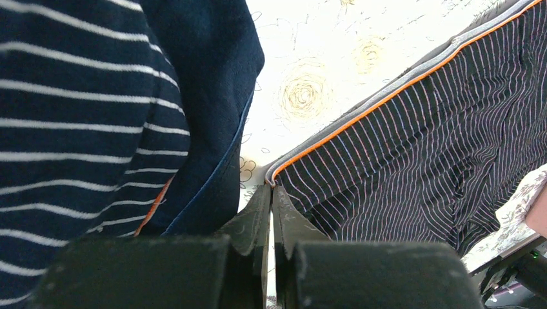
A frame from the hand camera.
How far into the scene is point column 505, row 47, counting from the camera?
19.0 cm

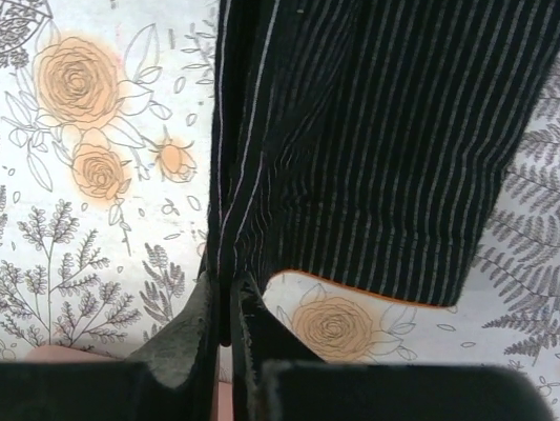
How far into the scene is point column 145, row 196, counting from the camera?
21.6 cm

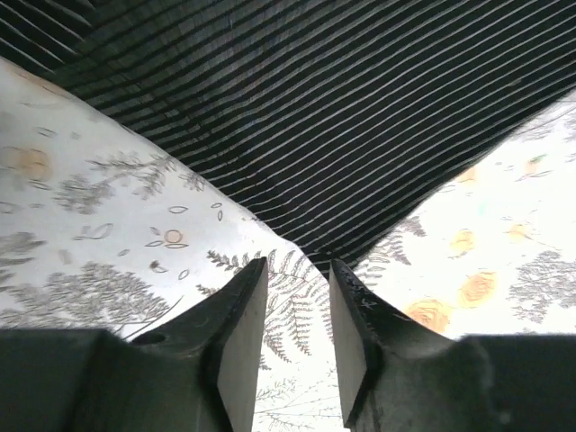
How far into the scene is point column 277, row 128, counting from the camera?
17.7 cm

